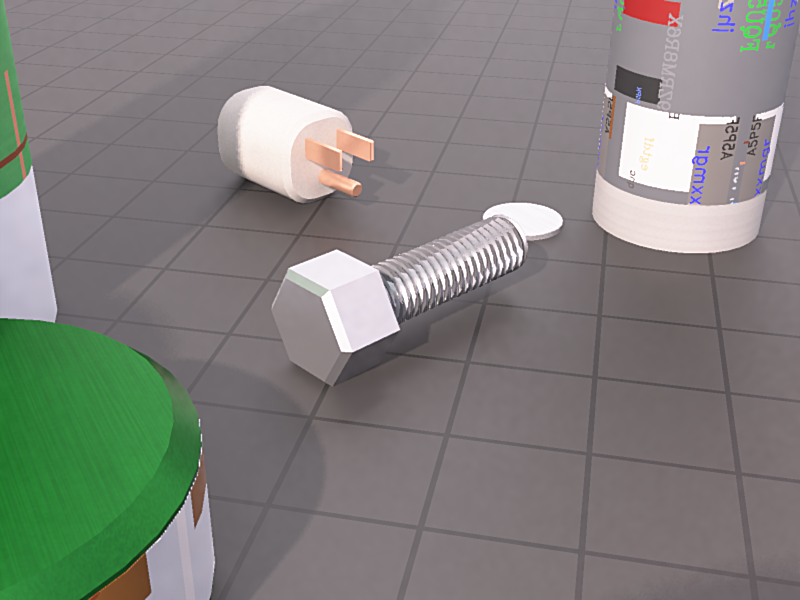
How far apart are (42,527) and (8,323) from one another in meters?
0.060

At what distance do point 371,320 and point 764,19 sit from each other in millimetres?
133

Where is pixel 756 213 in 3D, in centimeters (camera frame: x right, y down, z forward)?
(10.5, -2.5, 29.9)

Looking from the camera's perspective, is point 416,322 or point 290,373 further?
point 416,322

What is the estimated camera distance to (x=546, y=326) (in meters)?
0.257

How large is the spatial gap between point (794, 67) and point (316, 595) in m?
0.388

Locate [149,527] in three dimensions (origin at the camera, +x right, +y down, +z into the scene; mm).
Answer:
(-35, 32, 142)

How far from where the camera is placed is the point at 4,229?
227mm

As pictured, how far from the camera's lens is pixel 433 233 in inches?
12.04

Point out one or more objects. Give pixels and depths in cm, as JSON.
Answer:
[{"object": "bolt", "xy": [364, 302], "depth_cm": 22.5}, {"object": "coin", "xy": [530, 219], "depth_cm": 31.0}]

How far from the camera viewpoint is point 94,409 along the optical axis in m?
0.162

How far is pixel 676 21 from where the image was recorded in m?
0.267

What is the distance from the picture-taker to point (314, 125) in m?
0.313

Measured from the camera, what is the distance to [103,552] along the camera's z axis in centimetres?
13.6

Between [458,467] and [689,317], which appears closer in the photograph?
[458,467]

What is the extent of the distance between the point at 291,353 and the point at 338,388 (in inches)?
0.59

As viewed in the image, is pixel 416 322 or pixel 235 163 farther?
pixel 235 163

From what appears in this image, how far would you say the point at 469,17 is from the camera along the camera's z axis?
1.807 feet
